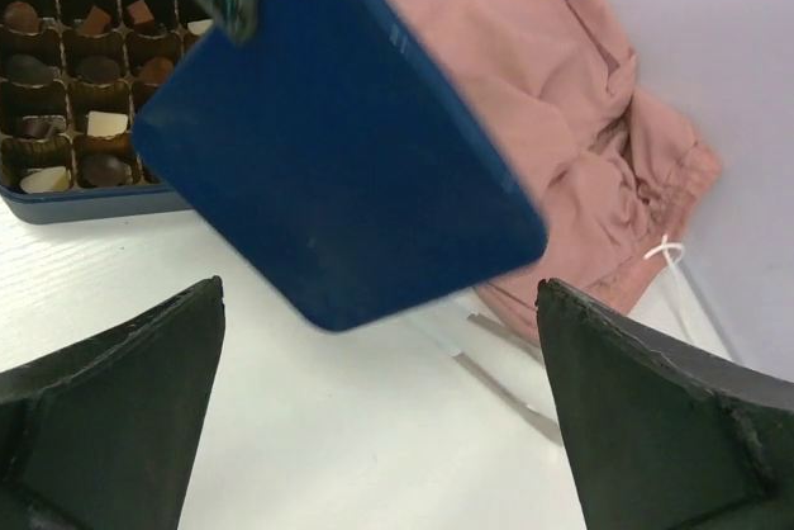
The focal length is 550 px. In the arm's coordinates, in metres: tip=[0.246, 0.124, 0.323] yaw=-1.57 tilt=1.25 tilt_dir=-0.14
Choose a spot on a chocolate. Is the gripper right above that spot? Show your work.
Chocolate: at (101, 168)
Going straight down, the gripper lands at: (226, 372)
Offset right in the picture ≈ -0.109 m
Offset up in the picture ≈ 0.144 m
Picture right, in the arm's axes = (cos(yaw), sin(yaw)) = (cos(-1.57), sin(-1.57)) = (0.001, -1.000)
Picture up, in the arm's axes = (-sin(yaw), cos(yaw)) = (1.000, 0.001)
Move = offset right · picture right + offset up · picture up = -0.109 · (0.001, -1.000) + 0.144 · (1.000, 0.001) = (0.144, 0.109) m
Target = tip + move = (0.246, 0.124) + (0.144, 0.109) = (0.390, 0.233) m
Length of the move = √(0.144² + 0.109²) = 0.181 m
Lined up (within 0.02 m)? 0.181 ≥ 0.02, so no
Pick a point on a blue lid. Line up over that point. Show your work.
Blue lid: at (307, 129)
Going straight down, the gripper lands at: (226, 372)
Offset right in the picture ≈ 0.001 m
Offset up in the picture ≈ 0.100 m
Picture right, in the arm's axes = (cos(yaw), sin(yaw)) = (cos(-1.57), sin(-1.57)) = (0.001, -1.000)
Picture up, in the arm's axes = (-sin(yaw), cos(yaw)) = (1.000, 0.001)
Move = offset right · picture right + offset up · picture up = 0.001 · (0.001, -1.000) + 0.100 · (1.000, 0.001) = (0.100, -0.001) m
Target = tip + move = (0.246, 0.124) + (0.100, -0.001) = (0.346, 0.123) m
Length of the move = √(0.100² + (-0.001)²) = 0.100 m
Already lined up (within 0.02 m)? 0.100 ≥ 0.02, so no
